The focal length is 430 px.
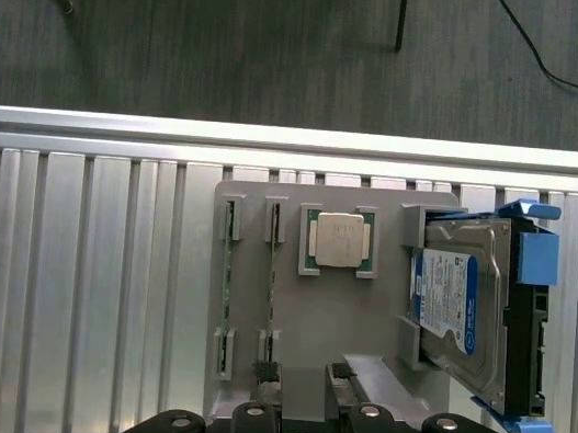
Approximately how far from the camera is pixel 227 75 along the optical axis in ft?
3.980

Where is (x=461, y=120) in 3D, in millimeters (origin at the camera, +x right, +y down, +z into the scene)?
(498, -279, 1251)

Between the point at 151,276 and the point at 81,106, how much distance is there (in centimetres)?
100.7

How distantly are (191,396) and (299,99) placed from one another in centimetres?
99.4

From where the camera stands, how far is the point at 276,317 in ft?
1.184

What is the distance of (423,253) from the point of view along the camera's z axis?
33.6cm

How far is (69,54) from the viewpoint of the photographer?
1.192m

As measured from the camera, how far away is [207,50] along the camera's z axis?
1.213 m

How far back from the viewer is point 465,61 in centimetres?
126.3

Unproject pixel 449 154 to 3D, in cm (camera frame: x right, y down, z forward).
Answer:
(14.1, -5.5, 38.2)

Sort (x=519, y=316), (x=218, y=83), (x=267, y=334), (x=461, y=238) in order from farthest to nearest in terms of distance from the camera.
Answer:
1. (x=218, y=83)
2. (x=267, y=334)
3. (x=461, y=238)
4. (x=519, y=316)

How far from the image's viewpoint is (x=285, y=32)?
122.9 cm

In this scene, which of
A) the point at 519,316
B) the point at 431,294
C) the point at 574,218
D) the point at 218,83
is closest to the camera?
the point at 519,316

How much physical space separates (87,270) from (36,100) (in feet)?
3.424

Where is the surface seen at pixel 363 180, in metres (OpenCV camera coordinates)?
(0.065, -0.032, 0.379)

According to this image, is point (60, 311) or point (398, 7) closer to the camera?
point (60, 311)

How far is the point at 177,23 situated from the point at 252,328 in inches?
43.49

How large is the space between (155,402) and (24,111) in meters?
0.273

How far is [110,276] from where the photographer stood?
364 millimetres

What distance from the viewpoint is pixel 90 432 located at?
359mm

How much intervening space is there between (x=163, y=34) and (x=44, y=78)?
356 mm

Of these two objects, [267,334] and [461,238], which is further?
[267,334]
